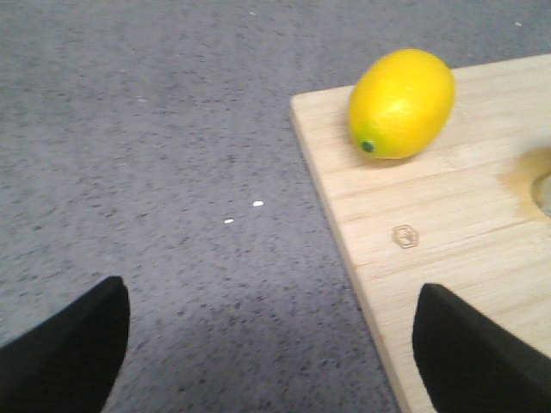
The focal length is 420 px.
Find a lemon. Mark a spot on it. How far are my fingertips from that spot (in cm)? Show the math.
Where the fingertips would meet: pixel (274, 309), depth ≈ 11.6 cm
Lemon: pixel (400, 103), depth ≈ 26.1 cm
Forward = object depth − fingertip depth = 26.1 − 11.6 = 14.5 cm
Right of the fingertips ≈ 7.7 cm
Down from the fingertips ≈ -8.5 cm
Distance = √(forward² + right² + down²) = √(14.5² + 7.7² + (-8.5)²) = 18.5 cm
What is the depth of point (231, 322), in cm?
25.8
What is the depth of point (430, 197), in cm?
29.5
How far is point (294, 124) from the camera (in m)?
0.334
